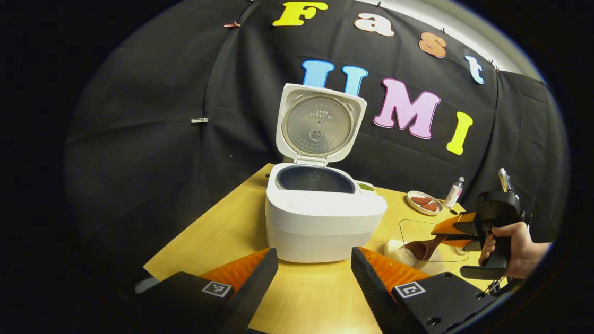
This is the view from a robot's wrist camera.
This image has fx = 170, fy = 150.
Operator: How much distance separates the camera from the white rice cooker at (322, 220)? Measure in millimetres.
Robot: 246 mm
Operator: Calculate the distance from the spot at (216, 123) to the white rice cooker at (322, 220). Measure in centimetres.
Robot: 85.2 cm
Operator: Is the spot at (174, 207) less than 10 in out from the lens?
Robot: no
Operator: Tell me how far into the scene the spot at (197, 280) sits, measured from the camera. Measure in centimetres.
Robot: 6.6 cm
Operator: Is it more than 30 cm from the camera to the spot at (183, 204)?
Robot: yes
